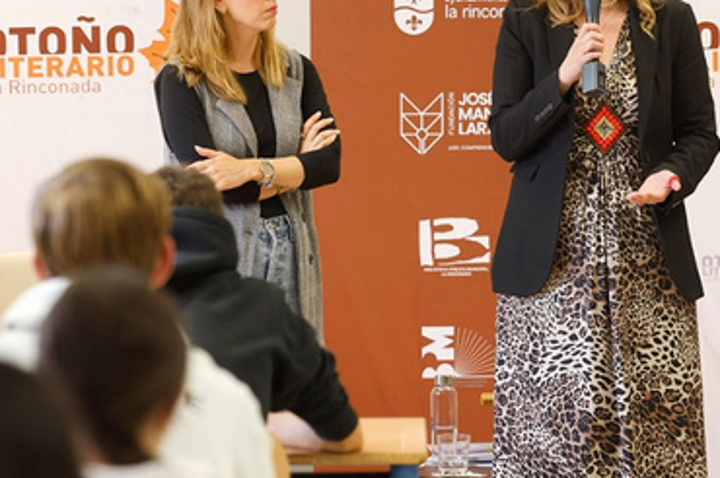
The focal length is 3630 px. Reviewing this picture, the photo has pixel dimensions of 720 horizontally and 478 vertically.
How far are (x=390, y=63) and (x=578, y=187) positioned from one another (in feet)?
11.7

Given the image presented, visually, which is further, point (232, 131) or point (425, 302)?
point (425, 302)

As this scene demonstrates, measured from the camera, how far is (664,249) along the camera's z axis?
359 inches

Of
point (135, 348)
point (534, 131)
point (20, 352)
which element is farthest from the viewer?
point (534, 131)

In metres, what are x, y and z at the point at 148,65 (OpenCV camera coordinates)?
(-0.74, -0.61, 12.66)

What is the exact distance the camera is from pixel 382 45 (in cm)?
1272

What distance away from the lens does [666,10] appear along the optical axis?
364 inches

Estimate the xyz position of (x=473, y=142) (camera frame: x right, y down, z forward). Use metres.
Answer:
(0.40, -0.34, 12.69)

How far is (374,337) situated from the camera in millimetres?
12670

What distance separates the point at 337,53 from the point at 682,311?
374 centimetres

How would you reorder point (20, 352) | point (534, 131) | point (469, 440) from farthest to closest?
point (469, 440), point (534, 131), point (20, 352)

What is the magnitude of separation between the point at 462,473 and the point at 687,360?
4.76 feet

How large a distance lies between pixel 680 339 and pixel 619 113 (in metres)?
0.60

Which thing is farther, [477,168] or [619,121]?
[477,168]

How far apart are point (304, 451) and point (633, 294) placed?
2.49 meters

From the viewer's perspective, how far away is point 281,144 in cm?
932

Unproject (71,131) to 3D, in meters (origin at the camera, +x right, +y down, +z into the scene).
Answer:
(-1.01, -0.38, 12.65)

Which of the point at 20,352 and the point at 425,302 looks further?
the point at 425,302

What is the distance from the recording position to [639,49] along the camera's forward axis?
360 inches

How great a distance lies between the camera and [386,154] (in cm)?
1271

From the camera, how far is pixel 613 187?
916cm

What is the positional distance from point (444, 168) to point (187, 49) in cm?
352

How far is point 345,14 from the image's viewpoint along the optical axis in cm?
1274
